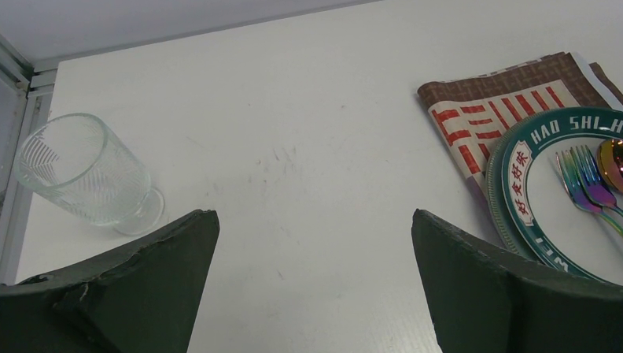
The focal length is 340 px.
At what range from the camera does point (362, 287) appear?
0.296 meters

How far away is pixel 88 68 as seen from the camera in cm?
45.9

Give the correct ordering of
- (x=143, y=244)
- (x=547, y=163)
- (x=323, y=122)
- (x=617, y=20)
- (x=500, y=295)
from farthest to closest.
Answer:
(x=617, y=20), (x=323, y=122), (x=547, y=163), (x=143, y=244), (x=500, y=295)

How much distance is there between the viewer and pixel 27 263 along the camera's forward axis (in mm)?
333

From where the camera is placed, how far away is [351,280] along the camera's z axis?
0.300 meters

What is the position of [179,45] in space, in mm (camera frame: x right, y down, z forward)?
(-182, -181, 470)

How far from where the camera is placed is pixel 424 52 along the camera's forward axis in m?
0.428

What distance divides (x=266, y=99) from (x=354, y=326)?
26.6 centimetres

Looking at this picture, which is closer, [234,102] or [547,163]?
[547,163]

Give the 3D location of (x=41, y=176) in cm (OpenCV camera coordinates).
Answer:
(-21.2, 0.0, 26.7)

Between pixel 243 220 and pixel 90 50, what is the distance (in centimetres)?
37.3

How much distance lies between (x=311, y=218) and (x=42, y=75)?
443 millimetres

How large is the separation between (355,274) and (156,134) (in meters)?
0.274

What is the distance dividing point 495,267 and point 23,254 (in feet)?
1.383

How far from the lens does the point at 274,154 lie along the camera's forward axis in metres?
0.370

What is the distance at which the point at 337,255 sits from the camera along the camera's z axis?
31.2 cm

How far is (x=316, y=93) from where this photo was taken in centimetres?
40.8

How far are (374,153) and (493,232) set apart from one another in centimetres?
13.6

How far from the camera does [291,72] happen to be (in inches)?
16.88

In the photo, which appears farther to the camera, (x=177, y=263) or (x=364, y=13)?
(x=364, y=13)

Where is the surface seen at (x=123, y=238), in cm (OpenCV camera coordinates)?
(-18.6, 6.1, 33.6)

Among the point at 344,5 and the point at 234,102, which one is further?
the point at 344,5

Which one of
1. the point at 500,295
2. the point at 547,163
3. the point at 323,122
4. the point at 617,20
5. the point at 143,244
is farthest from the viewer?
the point at 617,20
